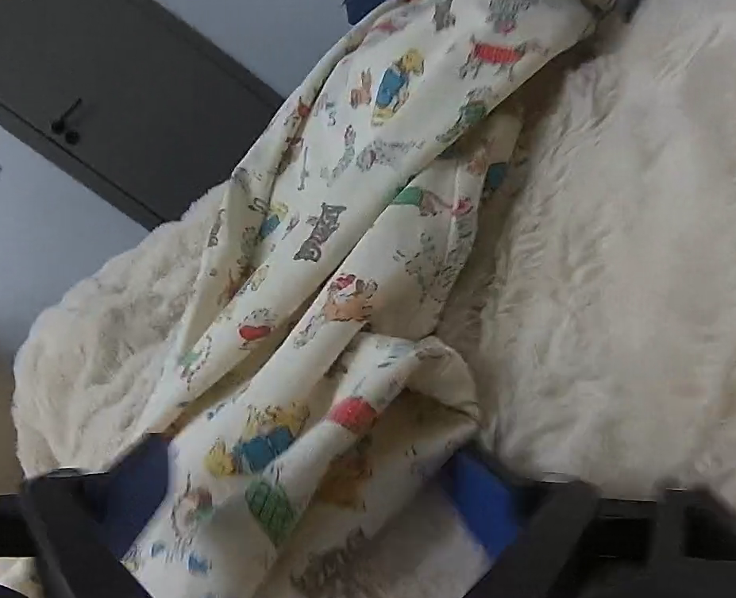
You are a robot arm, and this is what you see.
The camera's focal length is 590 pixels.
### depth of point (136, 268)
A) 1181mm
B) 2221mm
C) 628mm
C) 628mm

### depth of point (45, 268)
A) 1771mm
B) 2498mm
A) 1771mm

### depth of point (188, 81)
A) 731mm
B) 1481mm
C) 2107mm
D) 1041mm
C) 2107mm

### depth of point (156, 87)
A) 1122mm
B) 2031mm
B) 2031mm

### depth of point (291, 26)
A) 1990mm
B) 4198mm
A) 1990mm

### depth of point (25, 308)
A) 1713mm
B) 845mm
A) 1713mm

